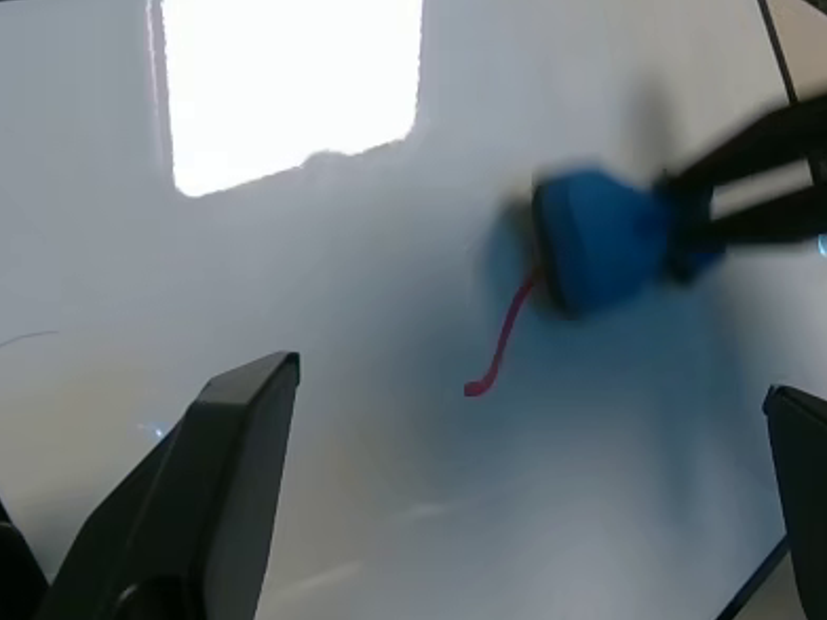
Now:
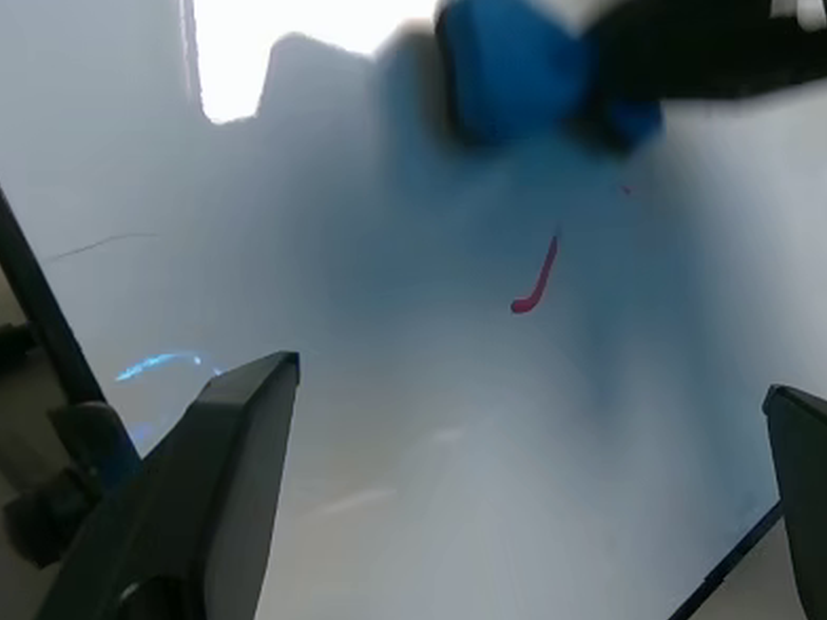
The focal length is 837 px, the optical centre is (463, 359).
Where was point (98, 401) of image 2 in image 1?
[0, 521]
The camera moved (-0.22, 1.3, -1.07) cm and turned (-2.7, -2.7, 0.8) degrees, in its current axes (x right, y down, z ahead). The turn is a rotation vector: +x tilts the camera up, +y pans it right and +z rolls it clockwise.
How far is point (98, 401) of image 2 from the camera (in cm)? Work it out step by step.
In image 1: (0, 521)
Lens distortion: small
With the camera's turn undone = (0, 521) rotated by (2.7, 2.7, -0.8) degrees = (56, 483)
Parallax in y = 483 − 401 = 82 px
Pixels from centre = 483 − 359 = 124 px
Depth = (focal length × move down − pixels from centre × move ahead) ÷ parallax = (837 × 1.3 − 124 × (-1.07)) ÷ 82 = (1088.1 − (-132.68)) ÷ 82 = 1220.78 ÷ 82 = 14.9 cm
